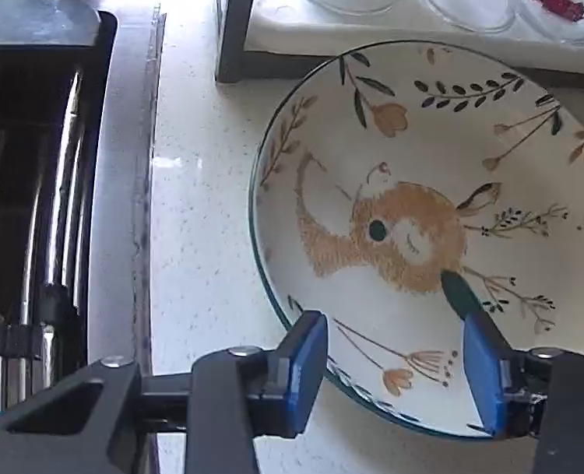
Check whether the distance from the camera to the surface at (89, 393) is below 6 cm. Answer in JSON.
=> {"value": false}
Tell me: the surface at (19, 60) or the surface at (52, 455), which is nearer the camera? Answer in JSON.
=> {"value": "surface at (52, 455)"}
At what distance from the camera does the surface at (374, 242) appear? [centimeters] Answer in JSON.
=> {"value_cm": 24.5}
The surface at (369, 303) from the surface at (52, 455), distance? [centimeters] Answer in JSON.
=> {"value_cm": 17.6}
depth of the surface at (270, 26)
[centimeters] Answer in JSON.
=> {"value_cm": 25.8}
